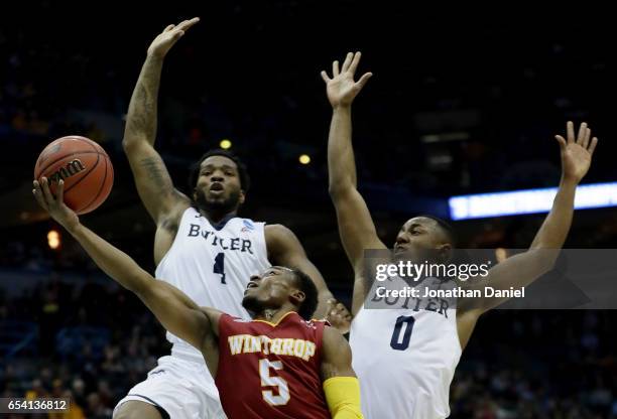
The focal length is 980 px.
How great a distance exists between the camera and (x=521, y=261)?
16.1 feet

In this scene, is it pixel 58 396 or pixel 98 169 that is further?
pixel 58 396

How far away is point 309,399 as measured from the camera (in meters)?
4.10

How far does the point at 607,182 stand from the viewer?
62.4ft

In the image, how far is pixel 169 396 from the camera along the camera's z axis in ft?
16.0

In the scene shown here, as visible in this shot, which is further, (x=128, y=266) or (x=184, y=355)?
(x=184, y=355)

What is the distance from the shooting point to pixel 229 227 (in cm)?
552

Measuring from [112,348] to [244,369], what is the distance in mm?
9993

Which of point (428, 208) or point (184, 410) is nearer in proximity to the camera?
point (184, 410)

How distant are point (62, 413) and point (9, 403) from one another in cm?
302

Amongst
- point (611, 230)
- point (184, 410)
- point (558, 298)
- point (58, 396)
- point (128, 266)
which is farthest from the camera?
point (611, 230)

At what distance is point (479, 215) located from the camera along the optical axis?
19.7m

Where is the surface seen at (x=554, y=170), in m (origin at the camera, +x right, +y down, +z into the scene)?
(5.03, -0.79, 19.95)

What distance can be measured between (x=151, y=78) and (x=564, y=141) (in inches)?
95.2

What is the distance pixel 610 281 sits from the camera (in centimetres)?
1080

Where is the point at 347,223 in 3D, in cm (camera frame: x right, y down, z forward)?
(19, 7, 486)

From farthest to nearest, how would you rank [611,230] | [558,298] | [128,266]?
[611,230] > [558,298] > [128,266]

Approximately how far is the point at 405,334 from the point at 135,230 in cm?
1735

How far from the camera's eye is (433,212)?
775 inches

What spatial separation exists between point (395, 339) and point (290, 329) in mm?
676

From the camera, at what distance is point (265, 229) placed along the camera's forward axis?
554 cm

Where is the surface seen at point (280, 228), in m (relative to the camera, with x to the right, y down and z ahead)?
(-0.16, 0.11, 5.51)

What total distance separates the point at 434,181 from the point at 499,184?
1.43 metres
